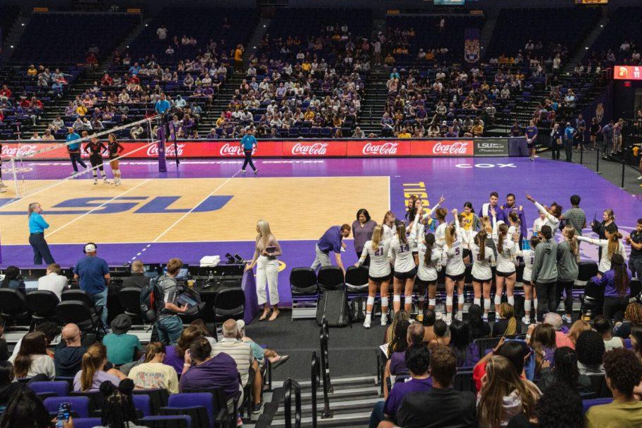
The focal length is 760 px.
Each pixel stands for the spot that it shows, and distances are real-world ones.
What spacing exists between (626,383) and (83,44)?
158 ft

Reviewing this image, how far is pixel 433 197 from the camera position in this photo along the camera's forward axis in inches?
988

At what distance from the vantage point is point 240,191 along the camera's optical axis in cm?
2727

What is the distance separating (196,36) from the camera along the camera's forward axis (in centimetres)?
4920

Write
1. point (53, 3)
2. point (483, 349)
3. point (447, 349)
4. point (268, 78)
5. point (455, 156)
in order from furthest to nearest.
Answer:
point (53, 3), point (268, 78), point (455, 156), point (483, 349), point (447, 349)

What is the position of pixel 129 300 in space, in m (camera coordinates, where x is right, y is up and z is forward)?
(-3.22, -1.45, 12.90)

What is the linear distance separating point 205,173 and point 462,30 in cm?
2412

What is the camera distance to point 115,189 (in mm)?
28508

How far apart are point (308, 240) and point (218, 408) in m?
11.8

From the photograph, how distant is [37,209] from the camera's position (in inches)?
666

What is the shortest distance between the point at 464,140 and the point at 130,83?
19.0 metres

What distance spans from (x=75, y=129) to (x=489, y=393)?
3349 centimetres

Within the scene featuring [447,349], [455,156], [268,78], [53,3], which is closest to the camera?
[447,349]

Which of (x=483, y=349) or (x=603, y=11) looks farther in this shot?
(x=603, y=11)

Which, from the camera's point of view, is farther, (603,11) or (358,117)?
(603,11)

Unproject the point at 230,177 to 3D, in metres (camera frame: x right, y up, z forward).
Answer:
(-3.65, 1.48, 30.69)

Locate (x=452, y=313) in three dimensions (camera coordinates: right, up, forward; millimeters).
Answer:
(2369, -1788, 13550)

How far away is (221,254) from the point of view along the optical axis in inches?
723

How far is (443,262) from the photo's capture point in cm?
1333

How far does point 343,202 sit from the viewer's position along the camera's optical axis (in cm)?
2429

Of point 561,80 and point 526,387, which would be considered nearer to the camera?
point 526,387

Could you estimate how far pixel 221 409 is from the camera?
7.86m

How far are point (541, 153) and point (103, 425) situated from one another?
34.0m
